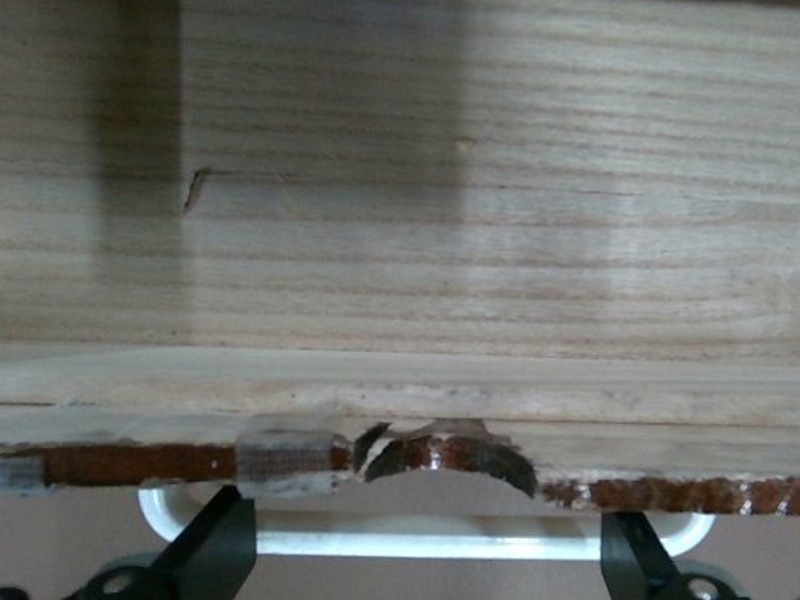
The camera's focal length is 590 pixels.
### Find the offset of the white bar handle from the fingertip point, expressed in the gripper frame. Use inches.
Left: 1.9 inches, then down: 0.7 inches, then forward: 1.0 inches.

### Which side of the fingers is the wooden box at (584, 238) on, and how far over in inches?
Right: 2.0 inches.

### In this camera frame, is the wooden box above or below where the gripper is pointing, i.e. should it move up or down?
Up.

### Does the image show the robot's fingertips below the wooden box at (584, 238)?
Yes.

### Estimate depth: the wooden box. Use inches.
Roughly 7.8 inches.

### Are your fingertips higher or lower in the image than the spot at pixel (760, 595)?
Higher.

